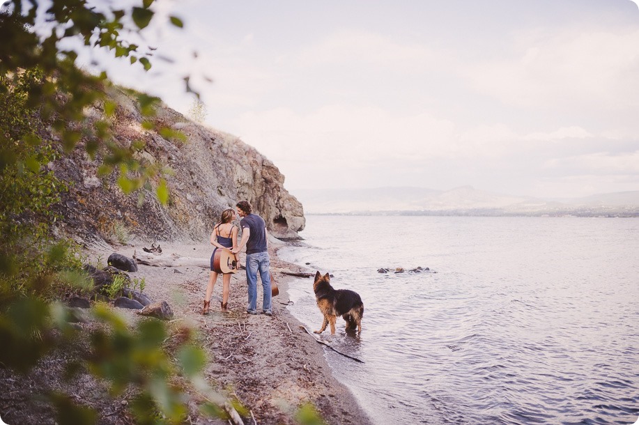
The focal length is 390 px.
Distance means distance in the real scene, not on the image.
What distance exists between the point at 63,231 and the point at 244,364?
35.5 feet

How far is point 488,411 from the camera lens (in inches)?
256

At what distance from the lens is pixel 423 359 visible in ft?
29.2

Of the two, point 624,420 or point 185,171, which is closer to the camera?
point 624,420

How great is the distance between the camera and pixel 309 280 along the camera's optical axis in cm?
1973

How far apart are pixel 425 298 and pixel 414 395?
1031 centimetres

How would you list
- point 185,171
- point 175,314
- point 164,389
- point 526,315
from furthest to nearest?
point 185,171
point 526,315
point 175,314
point 164,389

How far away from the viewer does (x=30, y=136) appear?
2.24m

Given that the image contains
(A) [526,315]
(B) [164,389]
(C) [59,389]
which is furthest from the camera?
(A) [526,315]

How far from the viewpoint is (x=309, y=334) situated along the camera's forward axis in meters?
9.39

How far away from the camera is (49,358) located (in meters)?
4.75

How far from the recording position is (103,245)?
14.7m

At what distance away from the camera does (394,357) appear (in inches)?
352

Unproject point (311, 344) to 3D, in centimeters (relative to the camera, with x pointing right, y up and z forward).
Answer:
(-17, -293, 866)

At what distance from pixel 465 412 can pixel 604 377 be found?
4.03 m

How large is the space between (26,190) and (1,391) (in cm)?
283

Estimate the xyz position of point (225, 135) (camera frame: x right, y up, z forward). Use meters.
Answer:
(-9.19, 7.52, 38.09)

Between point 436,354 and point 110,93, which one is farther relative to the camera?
point 436,354

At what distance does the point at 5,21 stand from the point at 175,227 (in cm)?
2155

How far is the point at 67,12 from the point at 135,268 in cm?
1141

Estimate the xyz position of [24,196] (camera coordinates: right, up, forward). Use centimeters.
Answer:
(-415, 23, 549)

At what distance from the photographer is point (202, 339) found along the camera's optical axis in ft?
23.8

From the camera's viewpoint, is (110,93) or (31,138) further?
(31,138)
